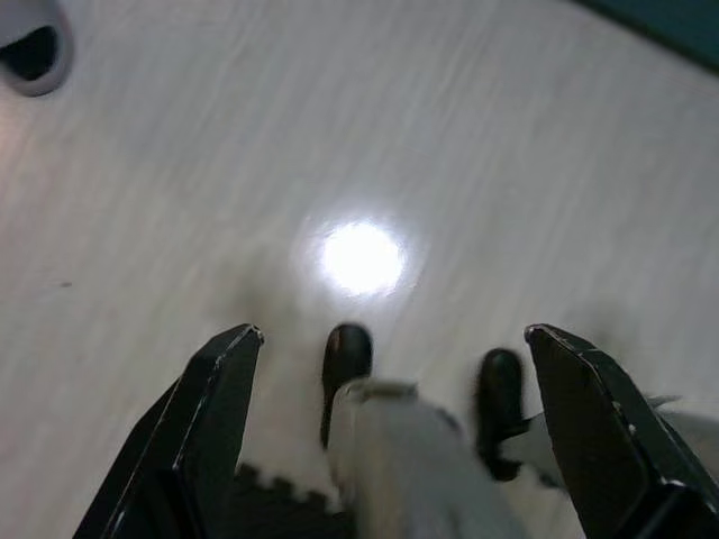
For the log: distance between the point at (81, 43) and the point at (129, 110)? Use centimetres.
11.3 centimetres.

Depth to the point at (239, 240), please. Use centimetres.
65.0 centimetres.

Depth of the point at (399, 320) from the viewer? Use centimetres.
66.4 centimetres.

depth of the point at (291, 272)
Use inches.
25.9 inches.

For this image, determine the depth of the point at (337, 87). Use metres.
0.649 metres.

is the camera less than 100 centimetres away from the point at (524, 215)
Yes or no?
Yes.

